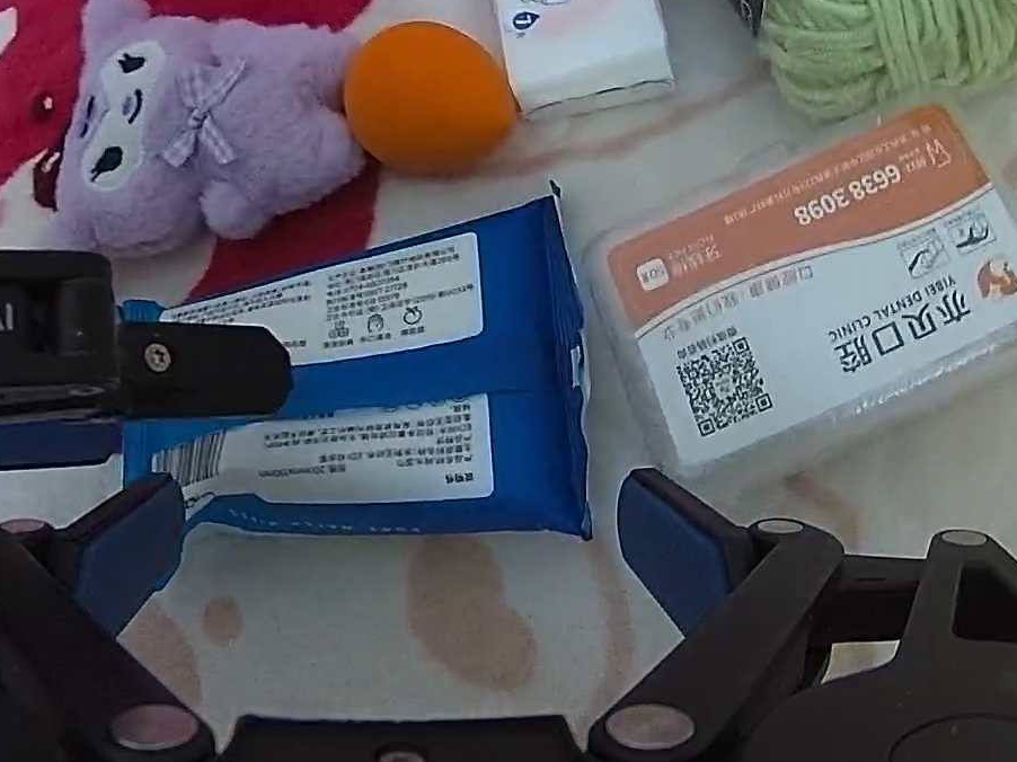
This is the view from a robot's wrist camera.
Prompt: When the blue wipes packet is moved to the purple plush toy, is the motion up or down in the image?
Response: Up

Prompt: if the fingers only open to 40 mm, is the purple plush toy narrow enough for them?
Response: No

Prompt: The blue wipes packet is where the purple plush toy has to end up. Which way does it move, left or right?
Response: Right

